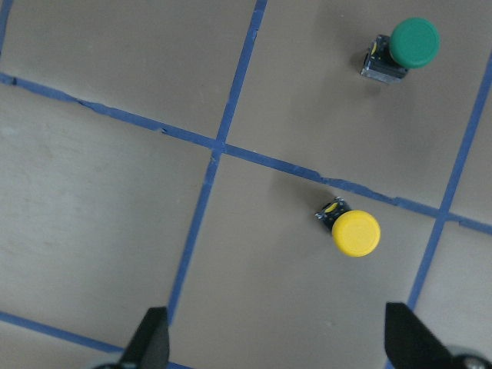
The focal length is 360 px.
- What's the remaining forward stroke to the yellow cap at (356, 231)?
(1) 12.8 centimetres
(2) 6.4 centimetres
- 1
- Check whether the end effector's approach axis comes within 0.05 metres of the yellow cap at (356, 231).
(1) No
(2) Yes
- 1
